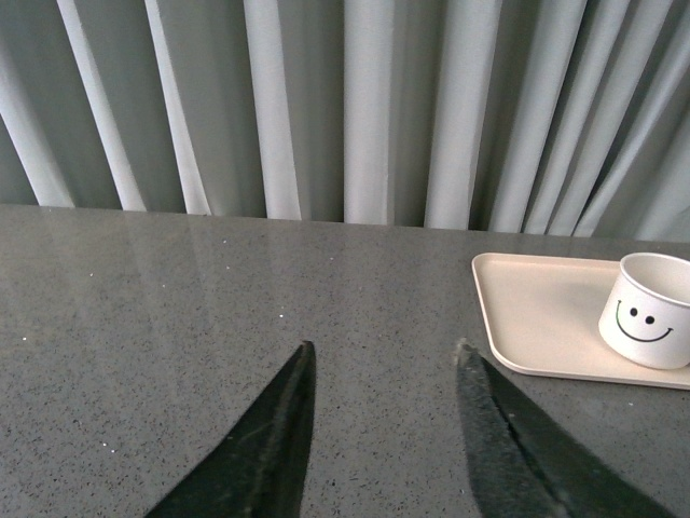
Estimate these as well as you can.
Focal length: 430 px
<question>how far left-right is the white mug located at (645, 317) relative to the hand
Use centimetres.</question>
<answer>right by 27.4</answer>
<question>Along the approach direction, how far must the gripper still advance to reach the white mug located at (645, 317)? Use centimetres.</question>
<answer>24.4</answer>
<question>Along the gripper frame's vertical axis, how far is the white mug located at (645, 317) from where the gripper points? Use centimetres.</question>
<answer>down by 17.3</answer>
